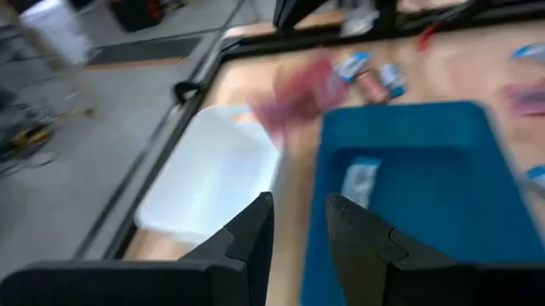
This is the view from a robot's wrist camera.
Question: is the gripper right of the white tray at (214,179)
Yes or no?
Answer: Yes.

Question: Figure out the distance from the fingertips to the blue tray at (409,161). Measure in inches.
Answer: 11.8

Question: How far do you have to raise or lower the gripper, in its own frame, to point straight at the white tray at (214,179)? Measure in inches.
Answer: down by 4.7

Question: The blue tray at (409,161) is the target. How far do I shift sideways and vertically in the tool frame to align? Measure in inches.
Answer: right by 6.5; down by 2.9

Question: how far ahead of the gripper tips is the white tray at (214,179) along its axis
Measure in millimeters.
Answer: 278

